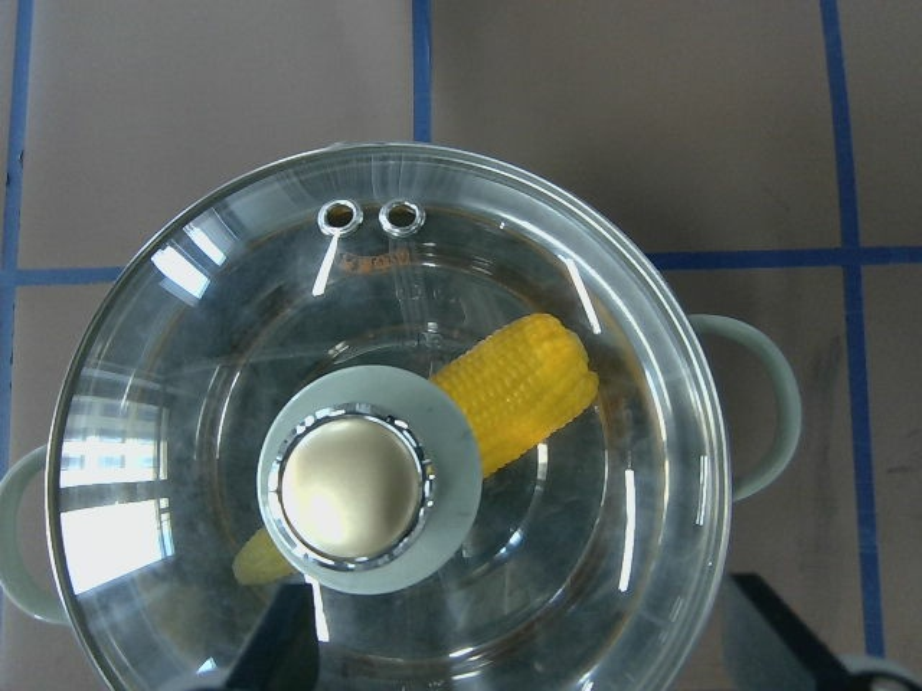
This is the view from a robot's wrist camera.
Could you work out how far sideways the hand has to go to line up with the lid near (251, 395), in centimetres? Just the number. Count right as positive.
-11.2
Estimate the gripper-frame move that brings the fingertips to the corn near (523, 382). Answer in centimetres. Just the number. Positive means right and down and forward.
(1.2, -3.2, 12.1)
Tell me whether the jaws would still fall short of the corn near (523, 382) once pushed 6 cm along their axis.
yep
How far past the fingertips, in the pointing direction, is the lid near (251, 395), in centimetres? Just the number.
15.5
